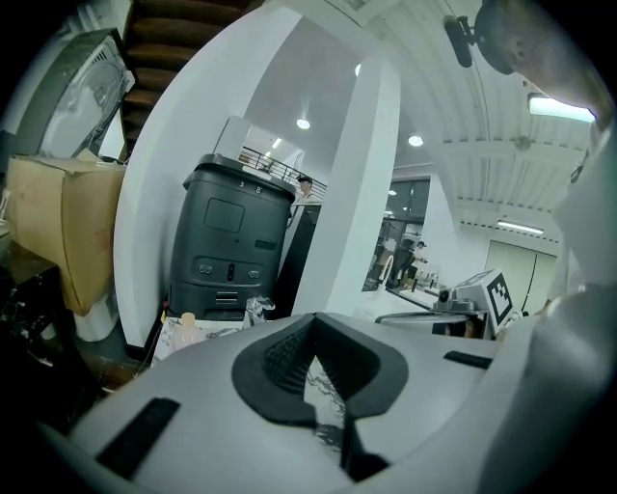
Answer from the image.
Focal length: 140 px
Depth reading at the spot at pixel (242, 234)?
63 cm
Could you tell me how far apart the spot at pixel (340, 302) and the dark matte cabinet near (226, 251) really are?
56 cm
For this image, determine the depth of the dark matte cabinet near (226, 251).
60 cm
Let me know the depth of the spot at pixel (340, 302).
61 cm
what is distance between the spot at pixel (198, 331) and the spot at pixel (242, 234)
43 cm
If I drew a straight line from the spot at pixel (406, 205) to the spot at pixel (254, 184), how long would it be?
613 cm
Tell me the distance from the viewpoint to the spot at pixel (406, 205).
505 cm
